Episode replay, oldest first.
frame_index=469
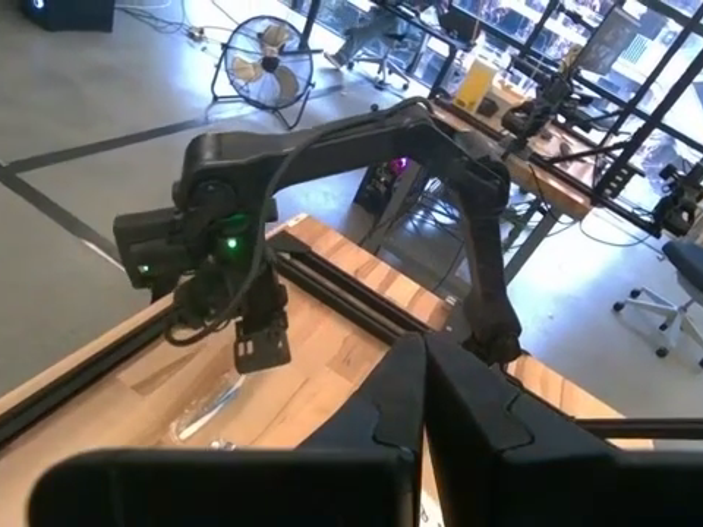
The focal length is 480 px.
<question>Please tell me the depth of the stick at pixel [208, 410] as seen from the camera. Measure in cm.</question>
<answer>55 centimetres</answer>
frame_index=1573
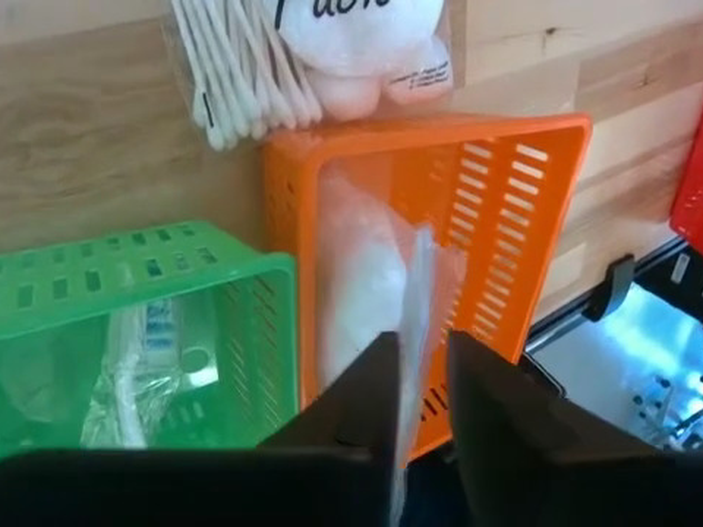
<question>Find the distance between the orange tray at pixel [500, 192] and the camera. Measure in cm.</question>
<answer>20 centimetres</answer>
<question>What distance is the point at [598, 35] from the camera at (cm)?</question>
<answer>22 centimetres</answer>
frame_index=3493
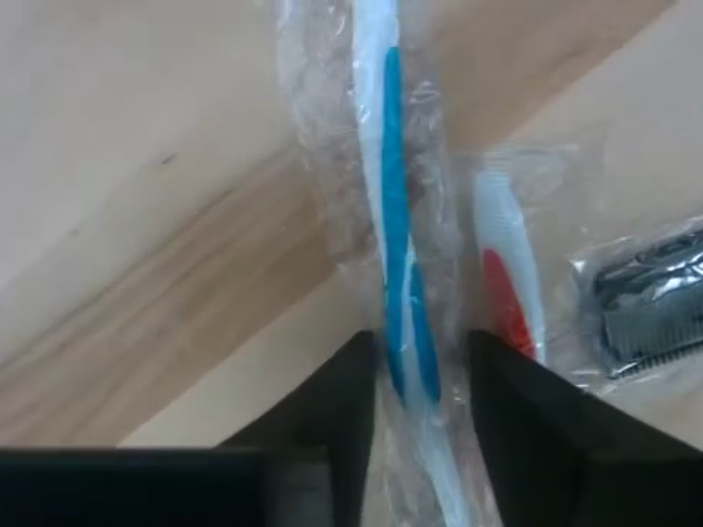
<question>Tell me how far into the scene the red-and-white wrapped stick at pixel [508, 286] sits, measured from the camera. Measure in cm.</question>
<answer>9 centimetres</answer>
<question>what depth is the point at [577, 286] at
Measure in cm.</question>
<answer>9 centimetres</answer>
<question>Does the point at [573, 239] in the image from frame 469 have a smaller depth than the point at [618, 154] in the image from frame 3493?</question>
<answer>No</answer>
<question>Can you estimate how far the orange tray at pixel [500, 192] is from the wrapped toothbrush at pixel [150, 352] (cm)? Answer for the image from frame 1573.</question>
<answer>15 centimetres</answer>
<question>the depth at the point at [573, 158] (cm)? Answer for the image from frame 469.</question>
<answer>190 centimetres</answer>
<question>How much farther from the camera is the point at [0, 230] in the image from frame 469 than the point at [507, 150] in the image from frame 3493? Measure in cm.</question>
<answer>168 centimetres</answer>
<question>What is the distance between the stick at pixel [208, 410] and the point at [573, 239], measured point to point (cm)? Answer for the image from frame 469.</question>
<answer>373 centimetres</answer>
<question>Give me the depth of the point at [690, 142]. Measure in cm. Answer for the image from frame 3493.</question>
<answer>9 centimetres</answer>
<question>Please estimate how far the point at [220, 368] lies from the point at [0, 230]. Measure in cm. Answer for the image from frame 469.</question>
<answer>161 centimetres</answer>
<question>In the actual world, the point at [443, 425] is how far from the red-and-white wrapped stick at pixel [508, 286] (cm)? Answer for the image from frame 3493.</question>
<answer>3 centimetres</answer>
